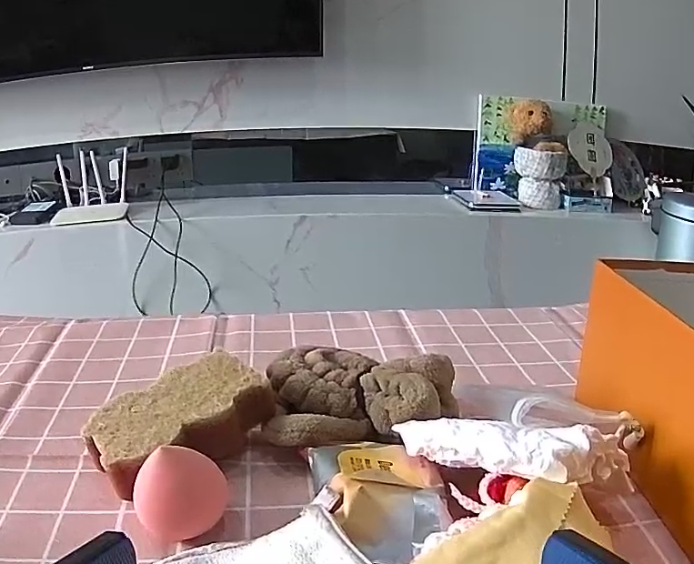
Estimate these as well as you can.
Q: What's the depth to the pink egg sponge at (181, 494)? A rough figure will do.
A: 35 cm.
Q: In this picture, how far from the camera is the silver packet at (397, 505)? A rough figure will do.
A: 34 cm.
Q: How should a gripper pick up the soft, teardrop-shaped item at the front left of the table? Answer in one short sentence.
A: Close gently around its wide, rounded lower part so it isn't squashed out of shape.
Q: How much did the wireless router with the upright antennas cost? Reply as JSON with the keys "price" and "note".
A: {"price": null, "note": "The photo can't show what the router cost."}
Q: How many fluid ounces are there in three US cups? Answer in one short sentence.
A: Three US cups hold 24 US fluid ounces.
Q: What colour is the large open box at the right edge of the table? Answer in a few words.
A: Bright orange
